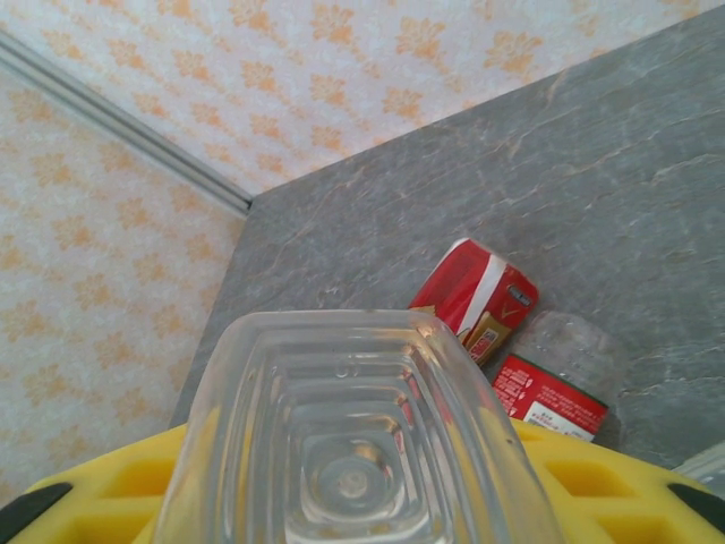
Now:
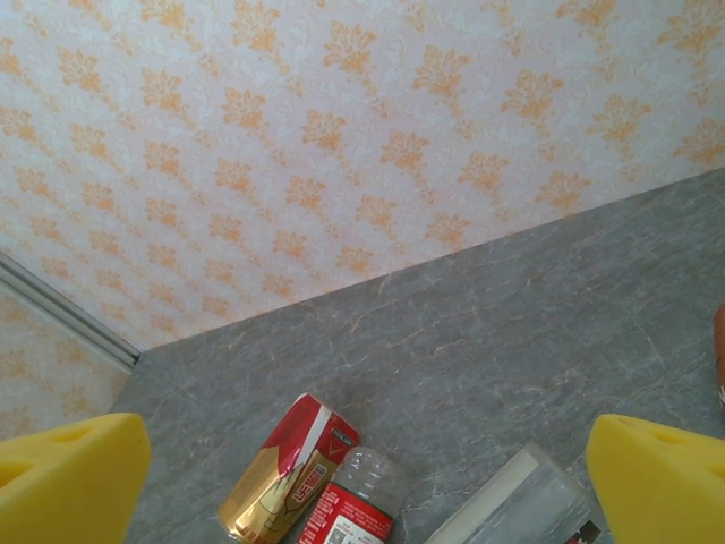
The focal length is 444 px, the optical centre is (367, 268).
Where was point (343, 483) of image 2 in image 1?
[537, 360]
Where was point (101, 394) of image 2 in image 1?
[222, 241]
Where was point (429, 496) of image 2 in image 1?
[659, 380]
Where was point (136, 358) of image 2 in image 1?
[249, 203]
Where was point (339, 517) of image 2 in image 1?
[535, 404]
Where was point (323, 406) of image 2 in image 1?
[493, 255]
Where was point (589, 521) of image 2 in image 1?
out of view
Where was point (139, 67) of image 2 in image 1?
out of view
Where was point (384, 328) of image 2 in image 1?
[562, 147]
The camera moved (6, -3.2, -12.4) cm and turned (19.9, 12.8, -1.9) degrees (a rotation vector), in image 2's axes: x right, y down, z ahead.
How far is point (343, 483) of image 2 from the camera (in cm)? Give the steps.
In image 1: (537, 360)
Lens distortion: small
With the camera's turn undone = (537, 360) rotated by (-19.9, -12.8, 1.9) degrees = (440, 534)
Disparity in x = 440 − 343 = 97 px
Pixels from centre = 440 − 367 = 73 px
Depth = (focal length × move right − pixels from centre × move ahead) ÷ disparity = (444 × 6 − 73 × (-12.4)) ÷ 97 = (2664 − (-905.2)) ÷ 97 = 3569.2 ÷ 97 = 36.8 cm
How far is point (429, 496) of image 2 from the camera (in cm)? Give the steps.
In image 1: (659, 380)
Lens distortion: small
With the camera's turn undone = (659, 380) rotated by (-19.9, -12.8, 1.9) degrees = (559, 551)
Disparity in x = 559 − 429 = 130 px
Pixels from centre = 559 − 367 = 192 px
Depth = (focal length × move right − pixels from centre × move ahead) ÷ disparity = (444 × 6 − 192 × (-12.4)) ÷ 130 = (2664 − (-2380.8)) ÷ 130 = 5044.8 ÷ 130 = 38.8 cm
